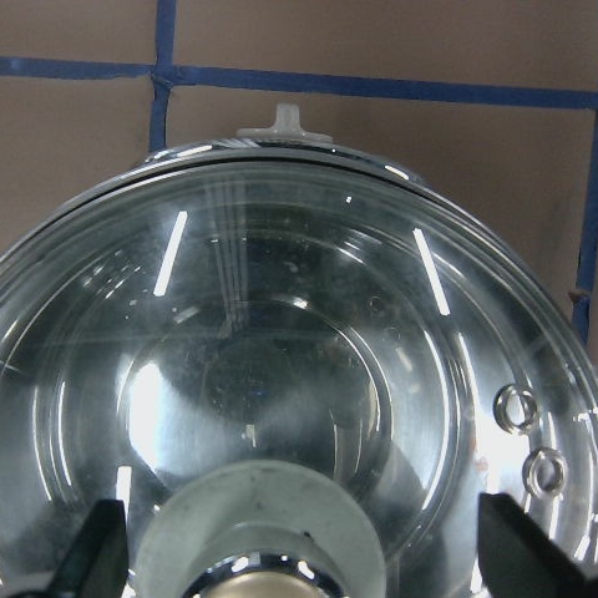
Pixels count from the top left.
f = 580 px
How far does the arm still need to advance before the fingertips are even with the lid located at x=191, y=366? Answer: The lid located at x=191, y=366: 0.088 m.
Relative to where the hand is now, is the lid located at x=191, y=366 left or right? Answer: Left, I think.
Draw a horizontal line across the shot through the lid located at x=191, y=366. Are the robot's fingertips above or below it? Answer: In the shot, the robot's fingertips are below the lid located at x=191, y=366.
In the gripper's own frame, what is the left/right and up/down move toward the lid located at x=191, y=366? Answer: You'd move 0.040 m to the left and 0.022 m up.
